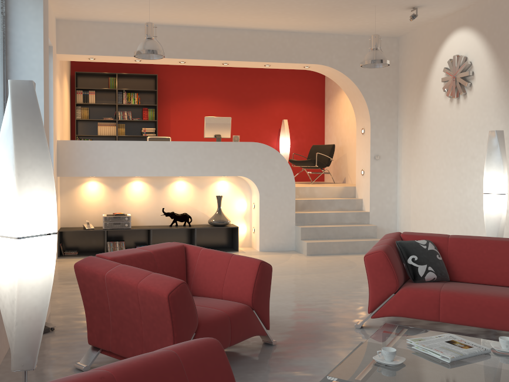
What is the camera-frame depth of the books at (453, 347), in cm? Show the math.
Edge pixels: (406, 339), (490, 352)
True size across the line of sight ≈ 50.0 cm
Size in the image = √((490 − 406)² + (352 − 339)²) = 85 px
Focal length ≈ 520 px
Distance = focal length × true size ÷ size in the image = 520 × 50.0 ÷ 85 = 305.9 cm
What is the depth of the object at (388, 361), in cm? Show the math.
Edge pixels: (373, 356), (403, 362)
True size across the line of sight ≈ 16.8 cm
Size in the image = √((403 − 373)² + (362 − 356)²) = 31 px
Distance = focal length × true size ÷ size in the image = 520 × 16.8 ÷ 31 = 281.8 cm
